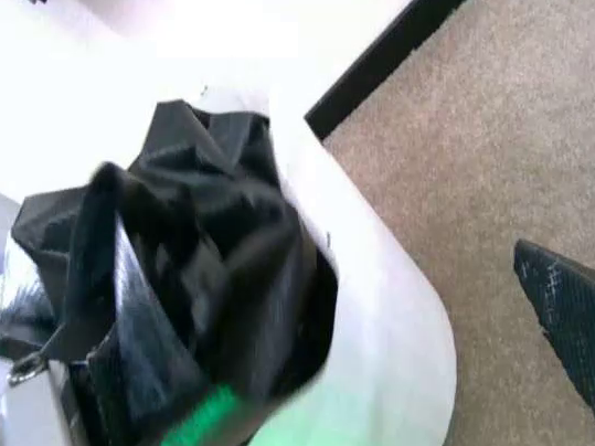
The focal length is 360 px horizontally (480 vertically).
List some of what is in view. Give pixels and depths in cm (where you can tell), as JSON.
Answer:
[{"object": "garbage bag", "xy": [205, 268]}, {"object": "trash bin", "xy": [393, 333], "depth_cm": 26.1}]

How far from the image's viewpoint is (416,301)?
30.0cm

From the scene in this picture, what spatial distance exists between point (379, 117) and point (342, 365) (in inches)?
15.81

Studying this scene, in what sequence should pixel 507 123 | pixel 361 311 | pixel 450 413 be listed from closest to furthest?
pixel 361 311 → pixel 450 413 → pixel 507 123

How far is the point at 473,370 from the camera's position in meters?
0.33

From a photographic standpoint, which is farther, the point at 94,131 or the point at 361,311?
the point at 94,131

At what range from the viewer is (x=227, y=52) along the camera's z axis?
541 millimetres

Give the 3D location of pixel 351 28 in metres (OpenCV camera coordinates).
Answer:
(0.082, -0.218, 0.535)

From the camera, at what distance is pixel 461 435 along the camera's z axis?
0.32 metres

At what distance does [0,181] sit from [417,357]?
762mm

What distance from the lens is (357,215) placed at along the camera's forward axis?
25.7 centimetres

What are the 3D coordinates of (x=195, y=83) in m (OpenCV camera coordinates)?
(-0.158, -0.164, 0.571)

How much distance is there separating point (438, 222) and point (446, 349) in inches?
5.21

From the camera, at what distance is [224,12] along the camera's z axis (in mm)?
508

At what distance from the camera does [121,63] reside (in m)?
0.54

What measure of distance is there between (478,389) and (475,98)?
0.877 ft

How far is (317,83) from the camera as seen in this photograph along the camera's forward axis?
0.58m
